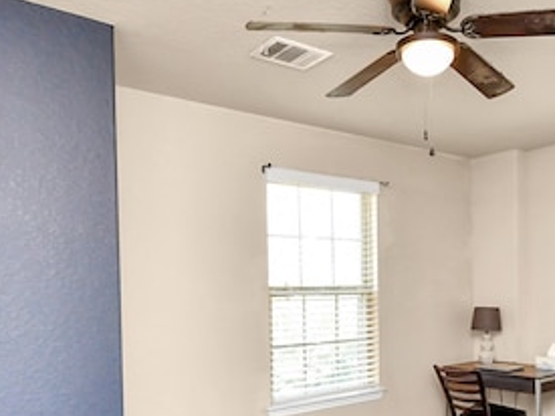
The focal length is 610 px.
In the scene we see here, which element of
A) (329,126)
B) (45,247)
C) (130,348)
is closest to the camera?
(45,247)

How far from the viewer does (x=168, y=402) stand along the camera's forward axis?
3.52 metres

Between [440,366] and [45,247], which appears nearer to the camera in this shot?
[45,247]

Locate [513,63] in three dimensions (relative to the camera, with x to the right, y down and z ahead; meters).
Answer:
(1.15, -0.70, 2.90)

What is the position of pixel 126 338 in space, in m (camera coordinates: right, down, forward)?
(-0.79, 0.71, 3.45)

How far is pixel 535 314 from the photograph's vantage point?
14.7 feet

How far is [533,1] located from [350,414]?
9.57 feet

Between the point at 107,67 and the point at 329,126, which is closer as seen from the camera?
the point at 107,67

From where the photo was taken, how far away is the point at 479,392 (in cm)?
391

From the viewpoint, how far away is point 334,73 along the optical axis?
3165 mm

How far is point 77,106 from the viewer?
8.80 ft

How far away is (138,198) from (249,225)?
67 centimetres

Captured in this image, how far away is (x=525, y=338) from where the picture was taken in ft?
14.7

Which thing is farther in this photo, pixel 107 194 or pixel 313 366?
pixel 313 366

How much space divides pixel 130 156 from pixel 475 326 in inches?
111

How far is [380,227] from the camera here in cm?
440

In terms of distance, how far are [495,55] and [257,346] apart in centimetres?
219

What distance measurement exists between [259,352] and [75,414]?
1478mm

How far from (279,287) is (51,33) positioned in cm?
196

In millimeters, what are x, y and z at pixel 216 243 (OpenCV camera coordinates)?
(-336, 223, 3781)

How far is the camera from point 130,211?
3.55 meters

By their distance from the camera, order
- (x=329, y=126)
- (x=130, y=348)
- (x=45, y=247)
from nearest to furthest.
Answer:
(x=45, y=247) → (x=130, y=348) → (x=329, y=126)

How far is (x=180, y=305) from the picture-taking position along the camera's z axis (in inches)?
143
